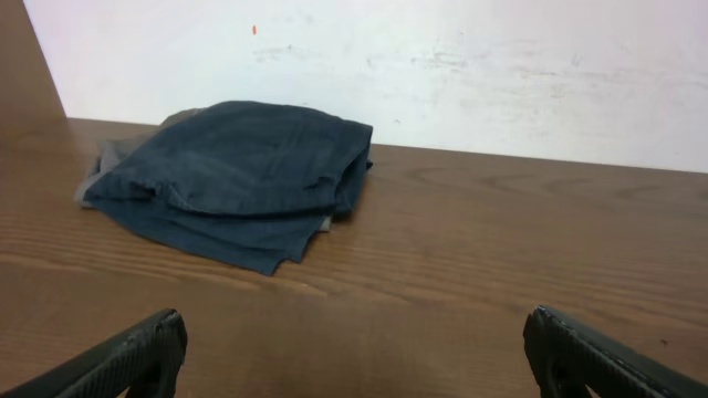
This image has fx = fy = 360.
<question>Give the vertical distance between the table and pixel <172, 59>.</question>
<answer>112 millimeters</answer>
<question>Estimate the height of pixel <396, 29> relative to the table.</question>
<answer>181 millimeters</answer>
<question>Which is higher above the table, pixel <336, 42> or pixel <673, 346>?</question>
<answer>pixel <336, 42></answer>
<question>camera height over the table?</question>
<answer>245 millimeters</answer>
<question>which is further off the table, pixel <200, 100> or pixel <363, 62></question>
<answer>pixel <363, 62></answer>
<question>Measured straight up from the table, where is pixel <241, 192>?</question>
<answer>41 millimeters</answer>
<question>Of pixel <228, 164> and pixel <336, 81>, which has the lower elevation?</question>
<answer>pixel <228, 164></answer>
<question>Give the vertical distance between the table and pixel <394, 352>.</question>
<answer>0 millimeters</answer>
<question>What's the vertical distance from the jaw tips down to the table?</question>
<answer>166 millimeters</answer>
